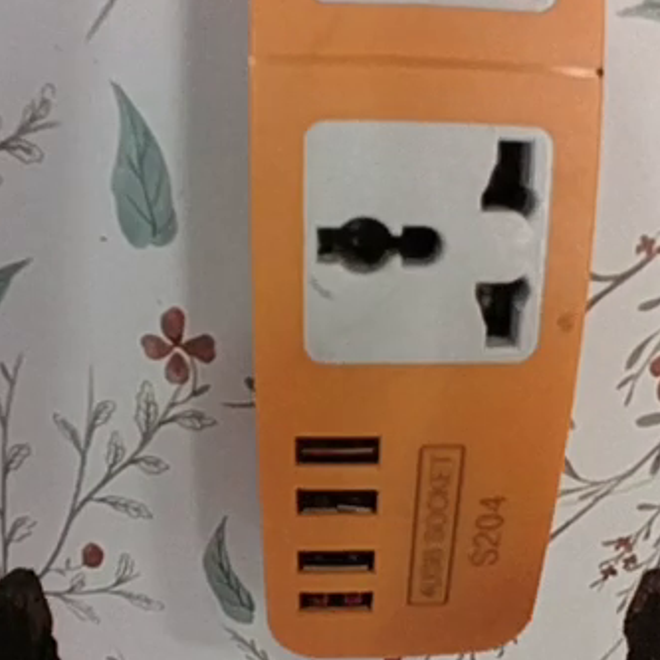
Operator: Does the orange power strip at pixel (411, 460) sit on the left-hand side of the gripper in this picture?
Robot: no
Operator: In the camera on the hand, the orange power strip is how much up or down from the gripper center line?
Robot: up by 1.9 cm
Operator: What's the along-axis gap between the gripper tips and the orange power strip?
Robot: about 1.6 cm
